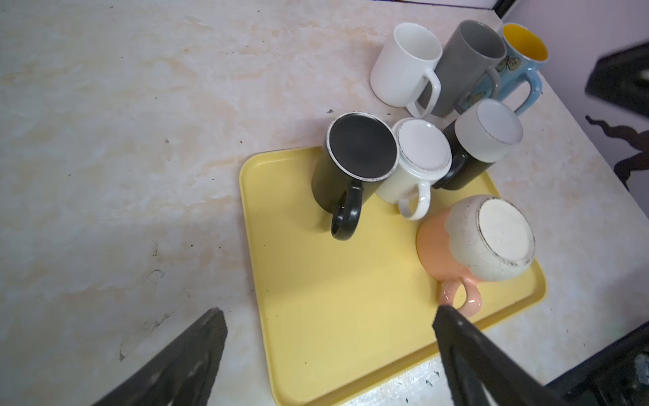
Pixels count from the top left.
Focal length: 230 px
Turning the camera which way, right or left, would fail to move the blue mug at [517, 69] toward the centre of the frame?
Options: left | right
left
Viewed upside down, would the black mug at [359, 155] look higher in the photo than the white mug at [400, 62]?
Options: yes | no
yes
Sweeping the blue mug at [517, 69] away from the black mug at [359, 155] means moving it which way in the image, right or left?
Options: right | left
right
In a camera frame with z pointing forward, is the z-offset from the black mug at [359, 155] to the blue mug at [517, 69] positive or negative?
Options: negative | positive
positive
